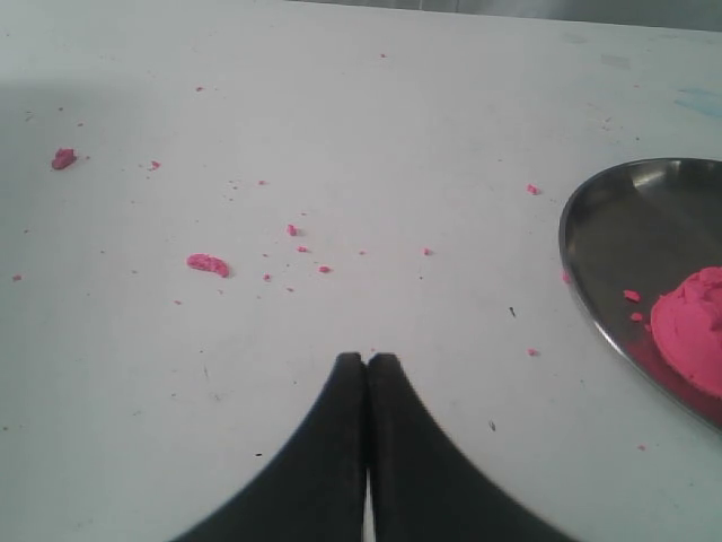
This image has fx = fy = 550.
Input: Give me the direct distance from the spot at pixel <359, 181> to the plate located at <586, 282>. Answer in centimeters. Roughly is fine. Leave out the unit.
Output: 16
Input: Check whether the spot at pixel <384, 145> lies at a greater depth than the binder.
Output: Not in the image.
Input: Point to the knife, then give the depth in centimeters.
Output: No knife in view.
